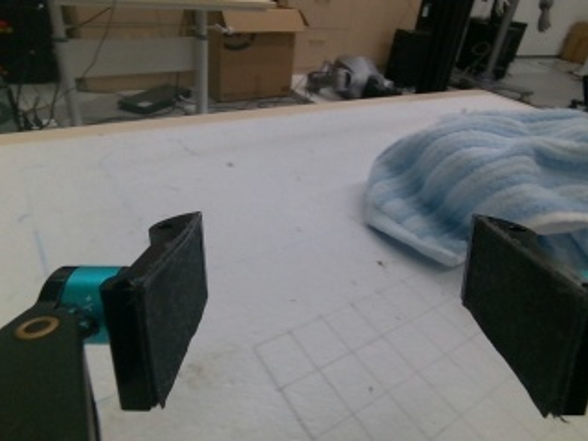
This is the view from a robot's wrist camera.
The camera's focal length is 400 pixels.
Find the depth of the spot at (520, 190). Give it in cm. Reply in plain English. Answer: The depth of the spot at (520, 190) is 22.8 centimeters.
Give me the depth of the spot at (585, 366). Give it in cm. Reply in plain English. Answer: Looking through the camera, the spot at (585, 366) is about 6.7 centimeters away.
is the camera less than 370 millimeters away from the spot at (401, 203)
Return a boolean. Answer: true
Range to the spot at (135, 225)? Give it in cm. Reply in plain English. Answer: The spot at (135, 225) has a depth from the camera of 24.8 centimeters.
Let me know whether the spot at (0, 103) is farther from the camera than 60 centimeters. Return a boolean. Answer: true
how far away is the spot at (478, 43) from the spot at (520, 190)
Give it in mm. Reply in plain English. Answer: The segment joining the spot at (520, 190) and the spot at (478, 43) has a length of 3694 millimeters.
